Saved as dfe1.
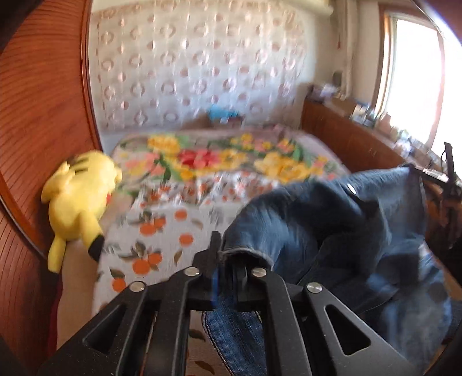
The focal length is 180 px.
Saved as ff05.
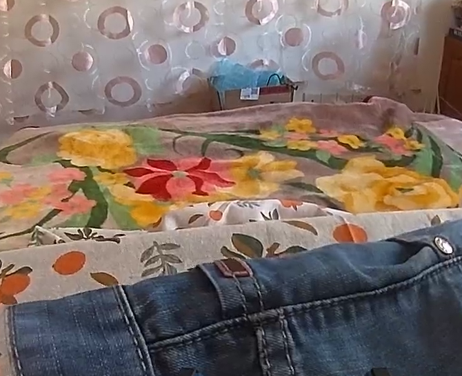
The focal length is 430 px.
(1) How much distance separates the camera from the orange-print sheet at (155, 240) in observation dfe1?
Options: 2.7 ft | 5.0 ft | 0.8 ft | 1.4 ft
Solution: 0.8 ft
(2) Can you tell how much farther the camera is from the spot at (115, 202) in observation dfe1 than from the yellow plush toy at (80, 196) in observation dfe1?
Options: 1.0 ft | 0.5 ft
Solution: 0.5 ft
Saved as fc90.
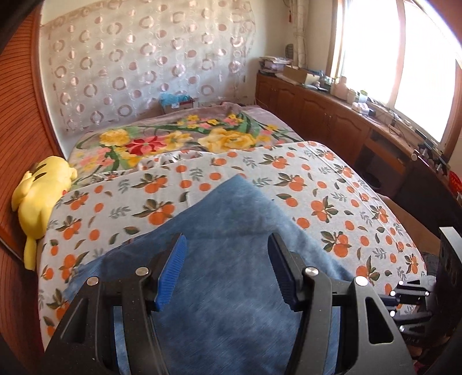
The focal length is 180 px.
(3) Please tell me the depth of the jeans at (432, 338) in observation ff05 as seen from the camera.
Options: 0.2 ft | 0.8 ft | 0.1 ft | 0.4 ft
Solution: 0.4 ft
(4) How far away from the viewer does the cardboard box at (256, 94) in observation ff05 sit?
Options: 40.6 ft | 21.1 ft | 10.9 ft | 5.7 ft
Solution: 5.7 ft
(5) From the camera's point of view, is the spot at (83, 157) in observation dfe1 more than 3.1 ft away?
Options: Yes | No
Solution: No
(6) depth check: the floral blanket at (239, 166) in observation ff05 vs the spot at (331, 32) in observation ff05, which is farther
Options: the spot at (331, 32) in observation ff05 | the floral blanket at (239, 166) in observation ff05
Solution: the spot at (331, 32) in observation ff05
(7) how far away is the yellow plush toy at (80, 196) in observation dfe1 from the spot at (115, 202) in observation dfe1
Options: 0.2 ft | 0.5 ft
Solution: 0.5 ft
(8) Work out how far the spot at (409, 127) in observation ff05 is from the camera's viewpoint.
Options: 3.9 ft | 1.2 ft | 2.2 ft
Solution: 3.9 ft
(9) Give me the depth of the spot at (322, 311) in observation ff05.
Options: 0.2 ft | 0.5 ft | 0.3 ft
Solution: 0.5 ft
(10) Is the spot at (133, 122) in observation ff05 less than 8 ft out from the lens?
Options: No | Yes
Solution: Yes
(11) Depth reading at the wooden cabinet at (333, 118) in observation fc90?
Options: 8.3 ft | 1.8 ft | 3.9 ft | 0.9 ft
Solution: 3.9 ft
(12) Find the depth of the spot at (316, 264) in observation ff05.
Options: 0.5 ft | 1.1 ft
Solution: 0.5 ft
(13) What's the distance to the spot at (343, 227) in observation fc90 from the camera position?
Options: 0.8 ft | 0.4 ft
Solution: 0.8 ft
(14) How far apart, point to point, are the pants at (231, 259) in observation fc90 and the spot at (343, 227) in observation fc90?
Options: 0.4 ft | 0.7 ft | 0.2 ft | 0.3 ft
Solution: 0.7 ft
